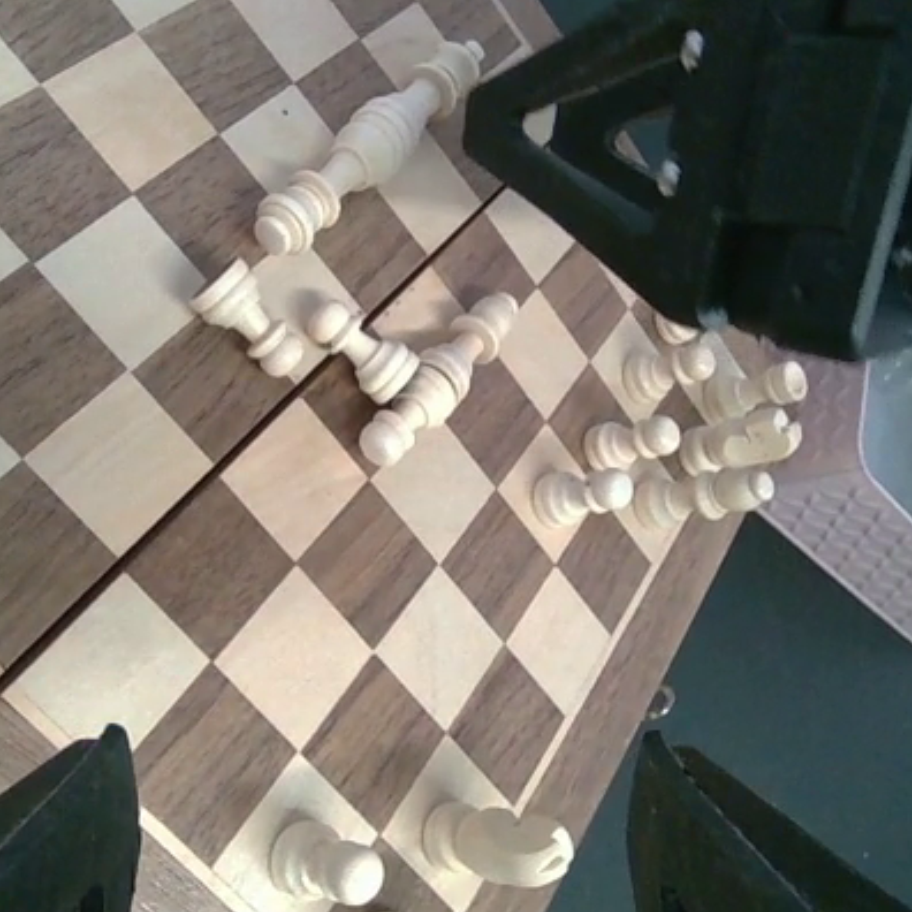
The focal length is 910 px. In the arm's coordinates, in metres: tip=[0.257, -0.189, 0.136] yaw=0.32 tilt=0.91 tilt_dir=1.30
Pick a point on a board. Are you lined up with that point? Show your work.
Board: at (355, 646)
Going straight down, the gripper lands at: (84, 758)
Offset right in the picture ~ 0.064 m
Offset up in the picture ~ 0.026 m
Picture right, in the arm's axes = (cos(yaw), sin(yaw)) = (cos(0.32), sin(0.32)) = (0.949, 0.315)
Picture up, in the arm's axes = (-sin(yaw), cos(yaw)) = (-0.315, 0.949)
Move = offset right * picture right + offset up * picture up = 0.064 * (0.949, 0.315) + 0.026 * (-0.315, 0.949) = (0.053, 0.045) m
New position = tip + move = (0.257, -0.189) + (0.053, 0.045) = (0.310, -0.144) m
Length of the move = sqrt(0.053**2 + 0.045**2) = 0.070 m
Lined up (within 0.02 m)? 0.070 >= 0.02, so no
